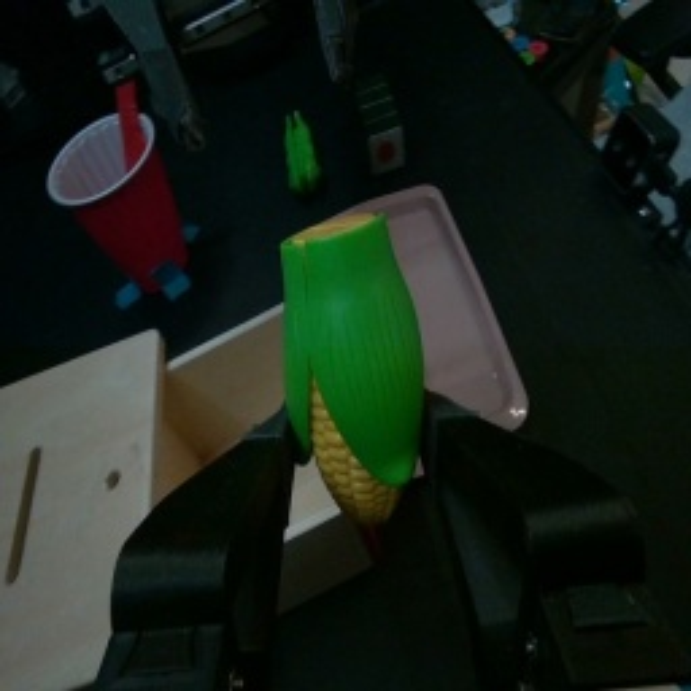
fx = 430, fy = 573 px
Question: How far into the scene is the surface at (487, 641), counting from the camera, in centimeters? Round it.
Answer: Depth: 10 cm.

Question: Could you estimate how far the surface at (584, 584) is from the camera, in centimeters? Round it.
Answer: Roughly 7 cm.

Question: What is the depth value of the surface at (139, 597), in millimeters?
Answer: It's roughly 69 mm from the lens.

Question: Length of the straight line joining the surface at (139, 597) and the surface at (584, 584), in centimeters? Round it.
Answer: Looks like 7 cm.

